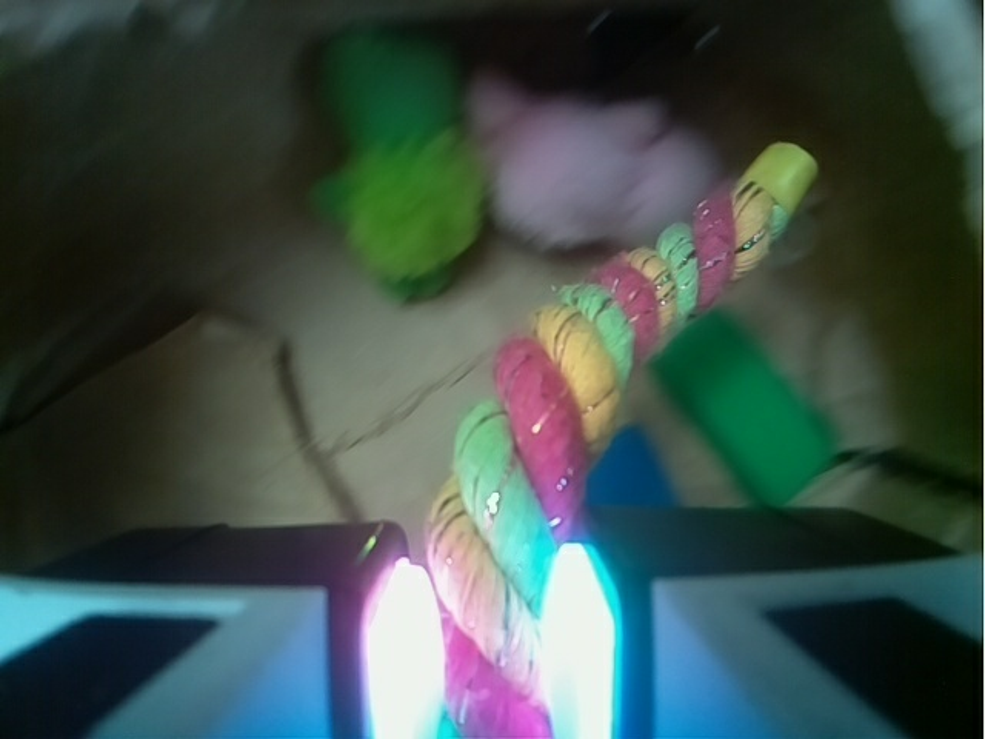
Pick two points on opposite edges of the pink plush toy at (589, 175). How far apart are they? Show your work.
Physical span ≈ 3.8 cm
Edges: (579, 245), (600, 103)
Span in the image = √((600 - 579)² + (245 - 103)²) = 144 px
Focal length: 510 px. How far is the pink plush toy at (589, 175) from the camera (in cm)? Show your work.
Distance from the camera = focal length × physical span / span in the image = 510 × 3.8 / 144 = 13.5 cm
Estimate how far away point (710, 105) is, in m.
0.158
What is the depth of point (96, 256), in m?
0.141
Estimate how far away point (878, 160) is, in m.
0.121
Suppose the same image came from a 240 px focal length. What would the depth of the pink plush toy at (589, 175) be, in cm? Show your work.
Distance from the camera = focal length × physical span / span in the image = 240 × 3.8 / 144 = 6.3 cm
